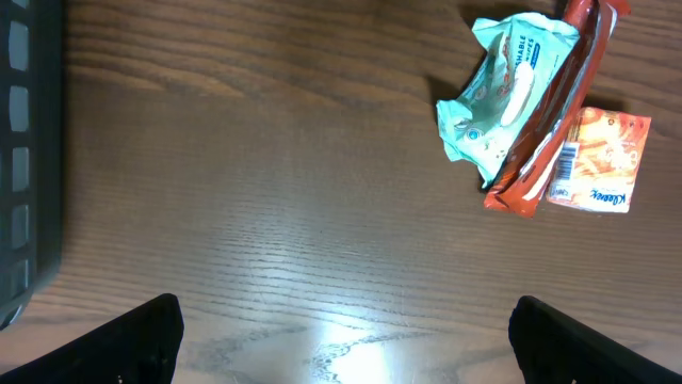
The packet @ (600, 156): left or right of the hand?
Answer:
The side of the gripper that the packet @ (600, 156) is on is the right.
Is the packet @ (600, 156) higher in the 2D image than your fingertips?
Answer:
Yes.
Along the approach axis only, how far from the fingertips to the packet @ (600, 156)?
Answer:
Measured along the approach axis, the fingertips are short of the packet @ (600, 156) by 16.6 cm.
